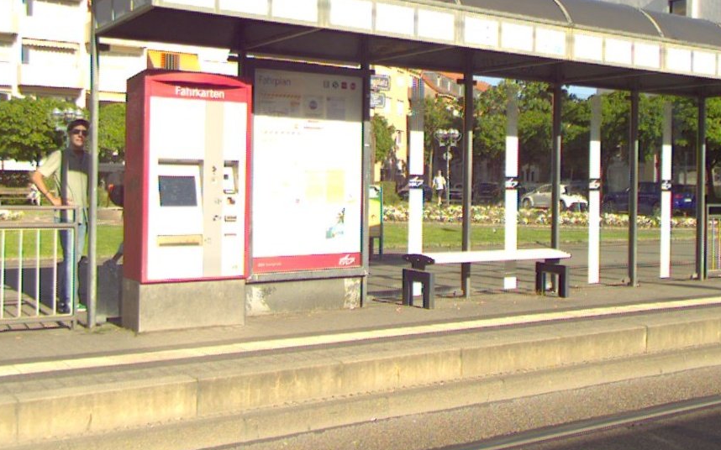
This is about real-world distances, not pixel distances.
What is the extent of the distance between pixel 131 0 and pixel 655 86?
713 cm

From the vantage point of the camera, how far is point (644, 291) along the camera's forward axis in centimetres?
879

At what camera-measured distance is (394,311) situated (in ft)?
24.0

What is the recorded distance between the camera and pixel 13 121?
107 feet

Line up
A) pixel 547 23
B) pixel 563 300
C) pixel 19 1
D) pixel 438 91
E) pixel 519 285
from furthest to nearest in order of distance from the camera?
pixel 438 91 > pixel 19 1 > pixel 519 285 > pixel 563 300 > pixel 547 23

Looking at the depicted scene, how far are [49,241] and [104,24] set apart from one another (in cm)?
172

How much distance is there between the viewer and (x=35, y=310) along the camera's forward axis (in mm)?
7216

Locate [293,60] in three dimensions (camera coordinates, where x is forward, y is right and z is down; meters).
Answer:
(7.23, -0.60, -1.41)

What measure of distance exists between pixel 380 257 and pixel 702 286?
5.54 m

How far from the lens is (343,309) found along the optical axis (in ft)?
24.2

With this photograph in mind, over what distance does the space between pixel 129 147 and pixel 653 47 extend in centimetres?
511

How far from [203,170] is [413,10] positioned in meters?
2.04

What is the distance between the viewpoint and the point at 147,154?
612 cm

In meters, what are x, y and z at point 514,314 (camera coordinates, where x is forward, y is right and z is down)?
(7.13, 1.28, 0.72)

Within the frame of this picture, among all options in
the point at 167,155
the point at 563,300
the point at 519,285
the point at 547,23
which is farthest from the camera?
the point at 519,285

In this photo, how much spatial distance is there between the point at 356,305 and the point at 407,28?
8.15 ft

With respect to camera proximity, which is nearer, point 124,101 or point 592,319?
point 124,101

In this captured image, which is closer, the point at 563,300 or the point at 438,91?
the point at 563,300

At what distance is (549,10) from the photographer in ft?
24.0

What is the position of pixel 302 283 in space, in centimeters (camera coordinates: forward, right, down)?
(754, -55, 50)

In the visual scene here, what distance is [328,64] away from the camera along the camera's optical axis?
24.5ft

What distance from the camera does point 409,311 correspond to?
7274 millimetres

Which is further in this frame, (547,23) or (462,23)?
(547,23)
